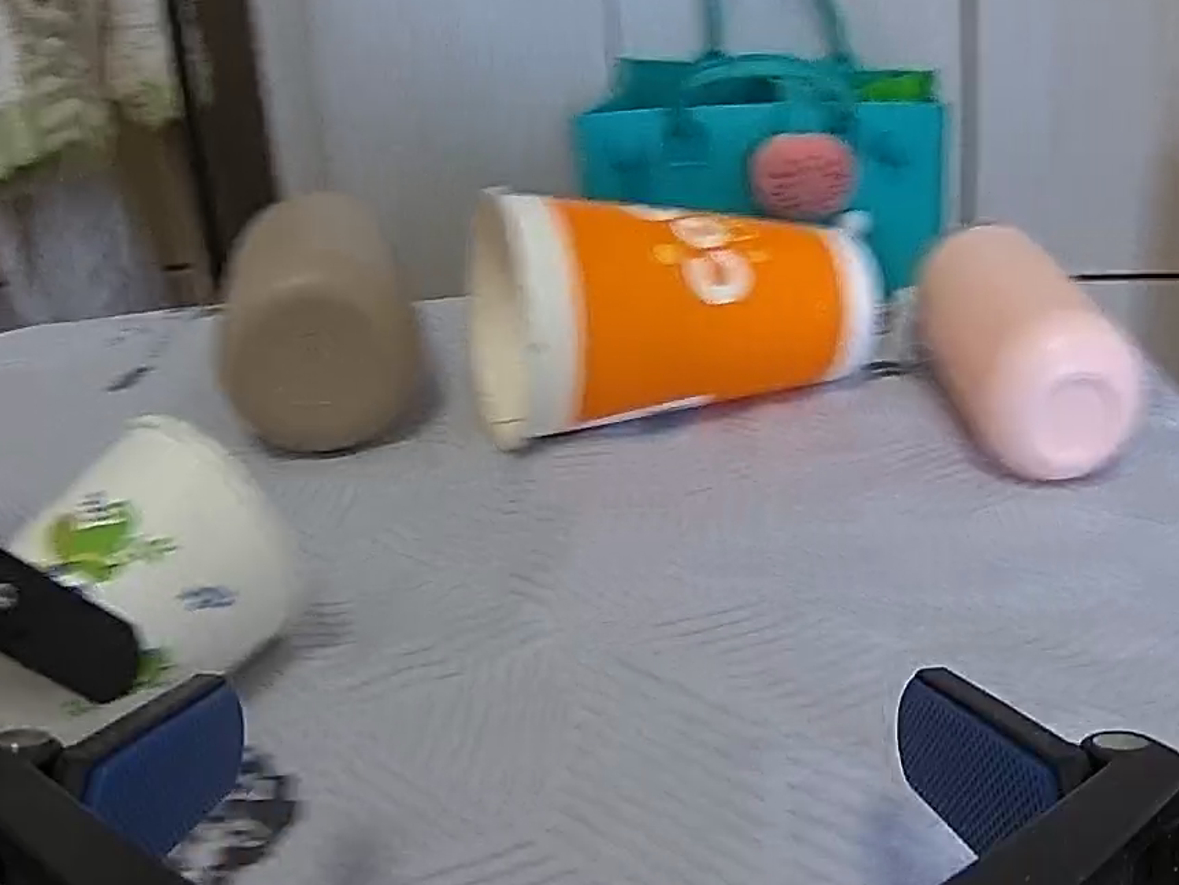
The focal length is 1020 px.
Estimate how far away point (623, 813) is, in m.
0.209
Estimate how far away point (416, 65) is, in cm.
94.7
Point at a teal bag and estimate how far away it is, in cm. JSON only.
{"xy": [678, 129], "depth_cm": 76.6}
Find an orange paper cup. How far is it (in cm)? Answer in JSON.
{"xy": [603, 315], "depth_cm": 32.5}
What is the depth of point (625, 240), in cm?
33.4
